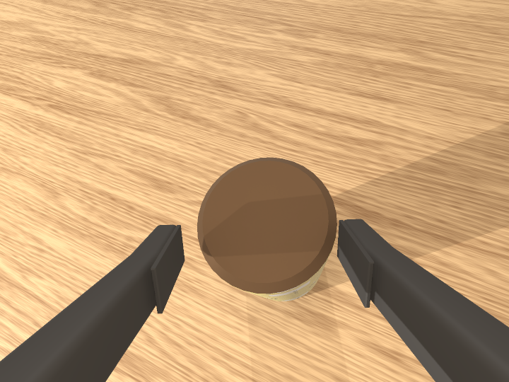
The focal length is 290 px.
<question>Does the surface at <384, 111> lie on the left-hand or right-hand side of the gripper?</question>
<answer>Right!</answer>
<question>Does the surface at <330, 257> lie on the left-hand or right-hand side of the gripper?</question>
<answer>Right!</answer>
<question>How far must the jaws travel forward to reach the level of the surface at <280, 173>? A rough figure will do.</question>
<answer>I'd say 0.02 m.</answer>
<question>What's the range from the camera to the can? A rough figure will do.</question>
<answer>Approximately 0.13 m.</answer>
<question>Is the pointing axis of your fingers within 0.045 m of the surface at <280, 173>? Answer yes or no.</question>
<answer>yes</answer>
